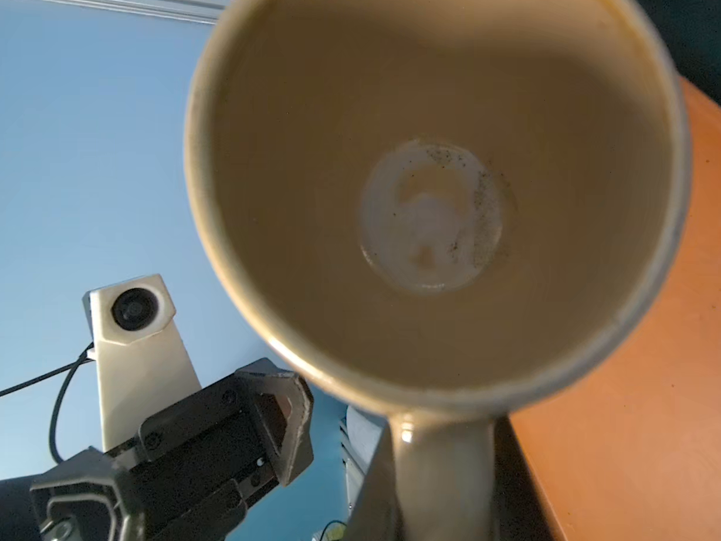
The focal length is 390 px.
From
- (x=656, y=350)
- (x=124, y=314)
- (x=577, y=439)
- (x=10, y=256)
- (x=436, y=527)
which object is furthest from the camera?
(x=10, y=256)

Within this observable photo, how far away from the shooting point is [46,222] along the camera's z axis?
656mm

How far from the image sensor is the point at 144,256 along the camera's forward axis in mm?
702

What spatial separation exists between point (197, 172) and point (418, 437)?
54 millimetres

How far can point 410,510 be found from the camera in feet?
0.223

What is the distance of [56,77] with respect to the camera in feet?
2.096

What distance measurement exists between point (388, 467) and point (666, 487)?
0.758 ft

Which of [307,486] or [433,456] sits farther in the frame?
[307,486]

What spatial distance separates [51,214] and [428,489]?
0.755 metres

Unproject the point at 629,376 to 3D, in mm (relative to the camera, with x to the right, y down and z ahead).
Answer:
(158, 58, 221)

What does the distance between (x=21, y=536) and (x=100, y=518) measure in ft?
0.233

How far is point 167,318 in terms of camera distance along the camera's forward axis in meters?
0.249

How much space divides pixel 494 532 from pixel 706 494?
0.703 feet

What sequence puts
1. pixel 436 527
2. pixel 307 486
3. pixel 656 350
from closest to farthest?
pixel 436 527 → pixel 656 350 → pixel 307 486

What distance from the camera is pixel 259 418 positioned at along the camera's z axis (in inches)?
9.76

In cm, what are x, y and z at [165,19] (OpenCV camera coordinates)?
(-32.5, -40.0, 67.6)

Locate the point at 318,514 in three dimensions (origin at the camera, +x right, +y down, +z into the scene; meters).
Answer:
(-0.069, 0.424, 0.842)

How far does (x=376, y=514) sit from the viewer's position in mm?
66

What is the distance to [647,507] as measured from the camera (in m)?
0.226

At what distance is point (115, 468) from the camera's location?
0.198 metres

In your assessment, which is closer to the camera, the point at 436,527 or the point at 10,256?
the point at 436,527

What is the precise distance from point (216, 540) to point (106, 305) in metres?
0.126

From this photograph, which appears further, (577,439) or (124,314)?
(577,439)
